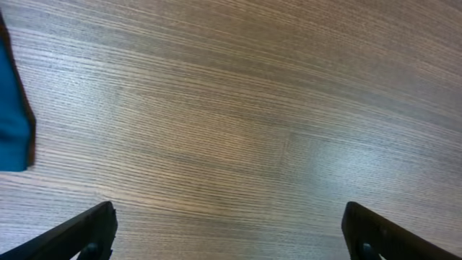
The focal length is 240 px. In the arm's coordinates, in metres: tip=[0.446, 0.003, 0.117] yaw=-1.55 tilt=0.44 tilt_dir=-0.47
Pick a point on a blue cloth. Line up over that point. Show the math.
Blue cloth: pixel (15, 125)
Spot straight below the gripper: (200, 157)
Gap right in the image ≈ -0.142 m
Gap up in the image ≈ 0.031 m
Image right, in the arm's axes = (cos(yaw), sin(yaw)) = (cos(-1.55), sin(-1.55)) = (0.021, -1.000)
Image up, in the arm's axes = (-sin(yaw), cos(yaw)) = (1.000, 0.021)
Move = gap right × image right + gap up × image up = -0.142 × (0.021, -1.000) + 0.031 × (1.000, 0.021) = (0.028, 0.143) m
Goal = tip + move = (0.446, 0.003) + (0.028, 0.143) = (0.474, 0.146) m
Distance to move = √(0.028² + 0.143²) = 0.146 m
Lined up before the move (within 0.02 m)? 0.146 ≥ 0.02, so no
